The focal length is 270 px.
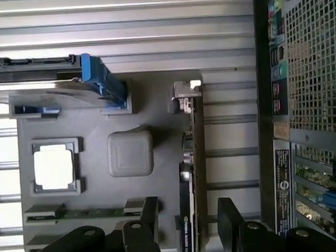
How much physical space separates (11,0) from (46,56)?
7.9 cm

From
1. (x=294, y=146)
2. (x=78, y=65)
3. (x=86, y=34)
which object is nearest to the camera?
(x=78, y=65)

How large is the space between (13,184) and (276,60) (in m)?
0.332

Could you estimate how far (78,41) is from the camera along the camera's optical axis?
31.8 cm

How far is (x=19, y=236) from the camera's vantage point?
32.2cm

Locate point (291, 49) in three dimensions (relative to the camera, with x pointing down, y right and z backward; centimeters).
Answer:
(-7.2, 11.6, -24.9)

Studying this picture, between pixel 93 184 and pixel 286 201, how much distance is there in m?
0.222

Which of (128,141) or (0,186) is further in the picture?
(0,186)

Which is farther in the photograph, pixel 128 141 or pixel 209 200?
pixel 209 200

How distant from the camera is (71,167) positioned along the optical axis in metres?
0.298

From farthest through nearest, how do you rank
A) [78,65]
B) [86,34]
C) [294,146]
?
[86,34]
[294,146]
[78,65]

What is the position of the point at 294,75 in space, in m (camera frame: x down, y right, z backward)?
(-0.047, 0.118, -0.249)

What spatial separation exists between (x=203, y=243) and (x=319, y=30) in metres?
0.230

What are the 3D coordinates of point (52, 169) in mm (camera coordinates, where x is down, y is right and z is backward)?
(49, -128, -298)

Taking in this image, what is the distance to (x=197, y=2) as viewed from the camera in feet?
1.034

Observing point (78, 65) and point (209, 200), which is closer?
point (78, 65)

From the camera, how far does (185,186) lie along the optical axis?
0.241 meters

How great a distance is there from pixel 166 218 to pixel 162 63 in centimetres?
18.2

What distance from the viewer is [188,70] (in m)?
0.316

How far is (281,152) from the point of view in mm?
302

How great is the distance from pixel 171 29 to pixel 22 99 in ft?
0.604

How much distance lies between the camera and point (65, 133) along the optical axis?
31.3 cm

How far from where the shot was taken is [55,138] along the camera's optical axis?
1.023ft
